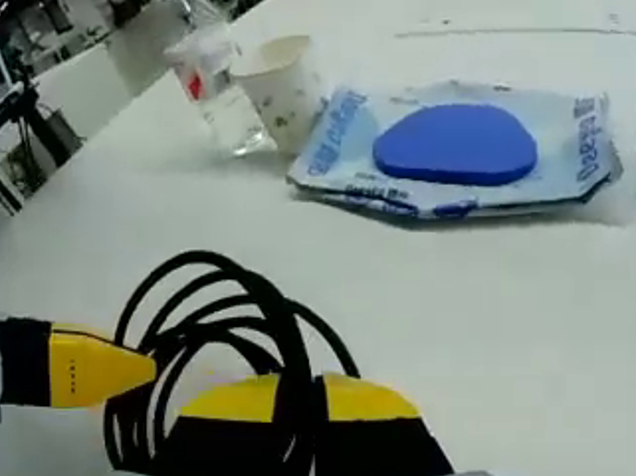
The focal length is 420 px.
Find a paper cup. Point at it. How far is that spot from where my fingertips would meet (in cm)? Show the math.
Where the fingertips would meet: pixel (332, 362), depth ≈ 12.8 cm
Paper cup: pixel (280, 80), depth ≈ 29.1 cm
Forward = object depth − fingertip depth = 29.1 − 12.8 = 16.3 cm
Right of the fingertips ≈ -2.3 cm
Down from the fingertips ≈ -13.5 cm
Distance = √(forward² + right² + down²) = √(16.3² + (-2.3)² + (-13.5)²) = 21.3 cm
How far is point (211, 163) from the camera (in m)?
0.39
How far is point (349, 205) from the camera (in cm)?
27.3
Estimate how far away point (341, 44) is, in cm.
49.8
